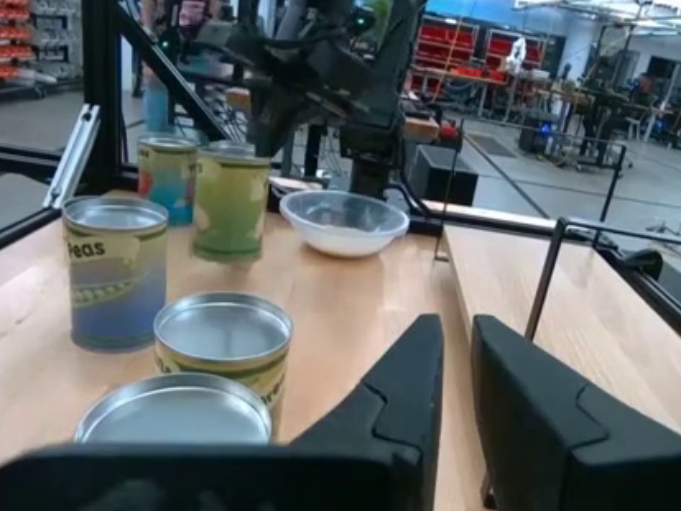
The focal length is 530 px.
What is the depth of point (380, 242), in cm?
62.0
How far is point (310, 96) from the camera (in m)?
0.510
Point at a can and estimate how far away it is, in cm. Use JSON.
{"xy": [115, 224], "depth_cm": 36.4}
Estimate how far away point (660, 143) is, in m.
4.474
